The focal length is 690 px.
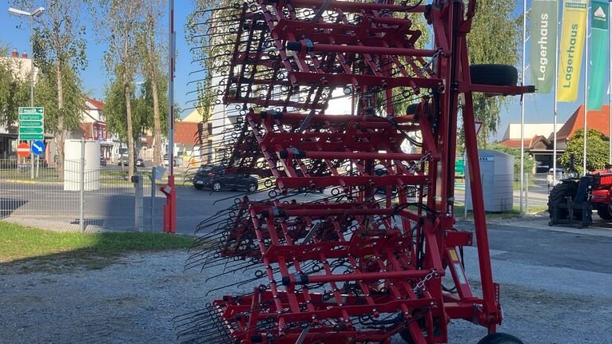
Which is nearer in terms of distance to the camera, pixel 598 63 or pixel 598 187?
pixel 598 187

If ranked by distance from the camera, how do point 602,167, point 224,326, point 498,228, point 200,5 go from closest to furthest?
1. point 224,326
2. point 498,228
3. point 200,5
4. point 602,167

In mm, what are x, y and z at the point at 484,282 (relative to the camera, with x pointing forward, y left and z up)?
(5040, -1330, -821)

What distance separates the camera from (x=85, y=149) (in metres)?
16.9

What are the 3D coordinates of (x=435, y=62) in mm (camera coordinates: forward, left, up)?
(5160, -974, 825)

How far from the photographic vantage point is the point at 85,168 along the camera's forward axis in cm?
1526

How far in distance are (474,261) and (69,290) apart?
6.56 m

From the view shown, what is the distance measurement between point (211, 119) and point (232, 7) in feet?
3.35

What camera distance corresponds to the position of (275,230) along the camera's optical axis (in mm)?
4871

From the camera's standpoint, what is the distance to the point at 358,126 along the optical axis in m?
5.12

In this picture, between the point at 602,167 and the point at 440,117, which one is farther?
the point at 602,167

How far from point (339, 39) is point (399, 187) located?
1229 mm

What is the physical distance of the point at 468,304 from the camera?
5075 millimetres

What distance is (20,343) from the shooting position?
20.7ft

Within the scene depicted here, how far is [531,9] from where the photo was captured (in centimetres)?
2484

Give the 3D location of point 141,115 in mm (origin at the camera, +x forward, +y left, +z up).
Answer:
(54293, 12693, 4368)

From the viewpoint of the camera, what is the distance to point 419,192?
5145mm

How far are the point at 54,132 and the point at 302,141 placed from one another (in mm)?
38577

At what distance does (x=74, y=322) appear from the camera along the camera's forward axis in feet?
23.4

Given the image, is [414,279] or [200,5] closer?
[414,279]

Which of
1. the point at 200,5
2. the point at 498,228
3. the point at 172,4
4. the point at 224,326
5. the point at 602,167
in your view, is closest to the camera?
the point at 224,326

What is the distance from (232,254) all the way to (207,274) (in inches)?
171

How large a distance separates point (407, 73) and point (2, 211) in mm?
13202
